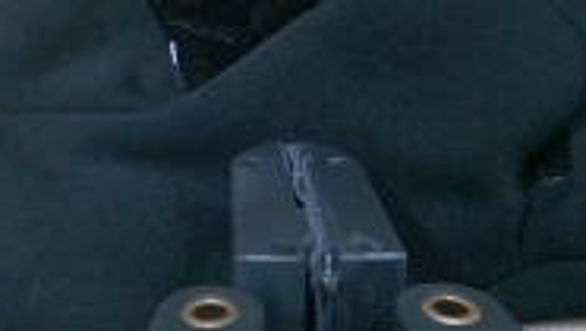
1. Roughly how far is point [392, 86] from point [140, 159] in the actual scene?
2.0 inches
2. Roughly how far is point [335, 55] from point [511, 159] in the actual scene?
1.5 inches
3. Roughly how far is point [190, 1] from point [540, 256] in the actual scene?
3.3 inches
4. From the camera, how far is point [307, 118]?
5.2 inches
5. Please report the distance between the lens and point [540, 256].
5.1 inches
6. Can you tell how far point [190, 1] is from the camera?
5.5 inches
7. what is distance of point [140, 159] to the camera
5.0 inches
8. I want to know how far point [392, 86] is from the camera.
5.3 inches
